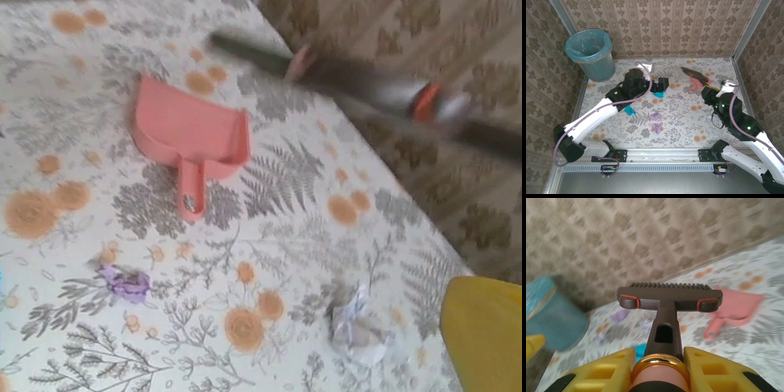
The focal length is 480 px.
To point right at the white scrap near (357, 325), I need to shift 0.156 metres right and 0.305 metres down.
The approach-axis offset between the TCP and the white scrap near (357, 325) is 0.266 metres.
